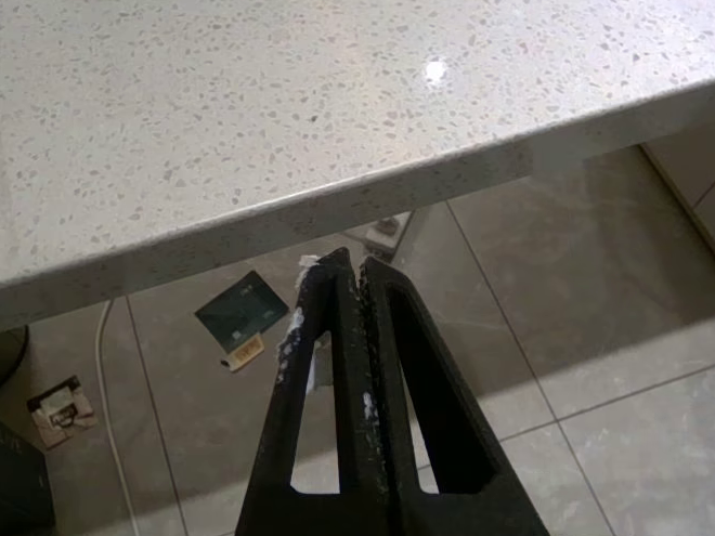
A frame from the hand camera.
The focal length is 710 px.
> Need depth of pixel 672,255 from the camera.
134.0 cm.
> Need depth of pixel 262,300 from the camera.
124.5 cm.
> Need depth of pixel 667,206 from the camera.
139.7 cm.
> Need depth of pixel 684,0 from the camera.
37.2 cm.
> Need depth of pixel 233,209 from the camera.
29.5 cm.
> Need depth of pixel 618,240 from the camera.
134.8 cm.
